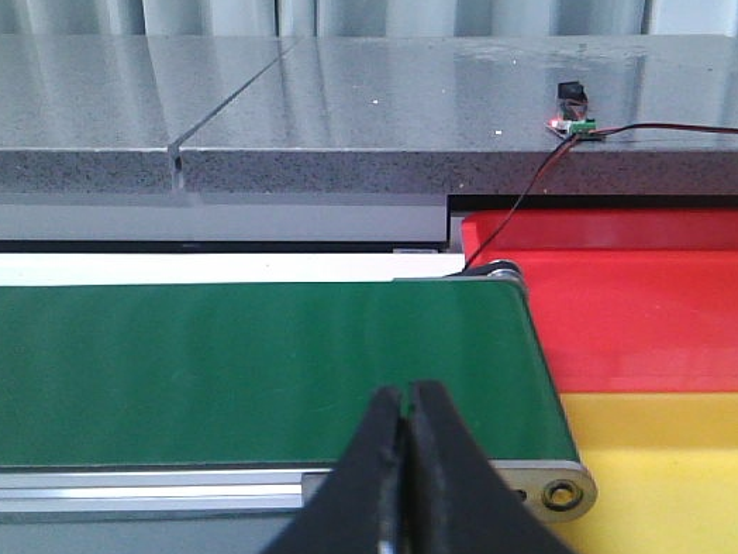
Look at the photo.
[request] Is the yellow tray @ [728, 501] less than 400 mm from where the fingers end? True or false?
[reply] True.
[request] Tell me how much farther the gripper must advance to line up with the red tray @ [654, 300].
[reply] The approach depth from the fingertips to the red tray @ [654, 300] is about 376 mm.
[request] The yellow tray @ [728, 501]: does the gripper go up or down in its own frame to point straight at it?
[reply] For pointing at the yellow tray @ [728, 501], the required vertical shift in gripper coordinates is down.
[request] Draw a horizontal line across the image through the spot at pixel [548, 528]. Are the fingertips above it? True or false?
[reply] True.
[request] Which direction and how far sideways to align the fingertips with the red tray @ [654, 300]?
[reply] Measured sideways from the fingers, the position of the red tray @ [654, 300] is 181 mm to the right.
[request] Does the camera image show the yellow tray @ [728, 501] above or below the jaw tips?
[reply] The yellow tray @ [728, 501] appears below the jaw tips in the camera image.
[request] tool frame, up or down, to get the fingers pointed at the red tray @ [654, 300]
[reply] For pointing at the red tray @ [654, 300], the required vertical shift in the gripper's frame is down.
